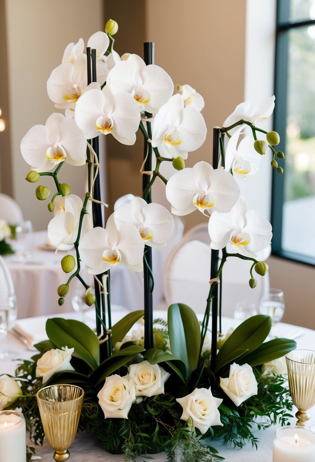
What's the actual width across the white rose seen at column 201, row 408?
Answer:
6.0cm
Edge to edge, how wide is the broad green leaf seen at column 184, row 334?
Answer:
4.6cm
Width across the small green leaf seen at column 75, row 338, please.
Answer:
4.2cm
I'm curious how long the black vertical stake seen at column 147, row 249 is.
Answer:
43.8cm
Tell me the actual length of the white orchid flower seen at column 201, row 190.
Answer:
9.6cm
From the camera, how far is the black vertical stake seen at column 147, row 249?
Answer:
114.6cm
